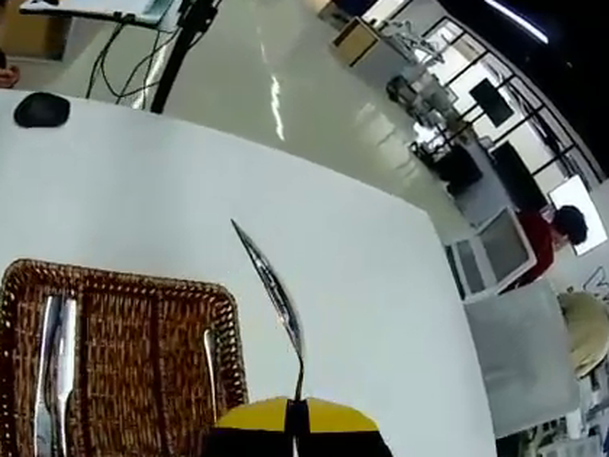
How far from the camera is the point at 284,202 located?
1.782 feet

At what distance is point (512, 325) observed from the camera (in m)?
0.756

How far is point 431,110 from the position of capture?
5125 mm

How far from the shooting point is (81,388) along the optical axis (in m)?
0.208

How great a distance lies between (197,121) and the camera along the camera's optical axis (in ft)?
6.346

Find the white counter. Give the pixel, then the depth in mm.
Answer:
(363, 272), 573 mm

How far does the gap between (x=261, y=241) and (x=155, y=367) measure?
0.815 ft

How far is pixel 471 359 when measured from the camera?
26.36 inches

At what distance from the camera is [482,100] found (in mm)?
3387

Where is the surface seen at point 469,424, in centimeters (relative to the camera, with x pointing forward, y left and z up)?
(53.4, -39.8, -44.6)

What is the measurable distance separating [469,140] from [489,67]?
1.970 metres

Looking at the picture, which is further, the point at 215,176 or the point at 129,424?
the point at 215,176

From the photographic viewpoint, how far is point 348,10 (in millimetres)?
5223

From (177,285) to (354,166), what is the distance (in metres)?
2.680

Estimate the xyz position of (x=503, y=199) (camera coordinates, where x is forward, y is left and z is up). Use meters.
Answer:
(3.521, -2.704, 0.464)

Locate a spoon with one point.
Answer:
(271, 289)

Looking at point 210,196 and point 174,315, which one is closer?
point 174,315

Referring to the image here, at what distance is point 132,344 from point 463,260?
193.5 centimetres

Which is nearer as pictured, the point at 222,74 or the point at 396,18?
the point at 222,74
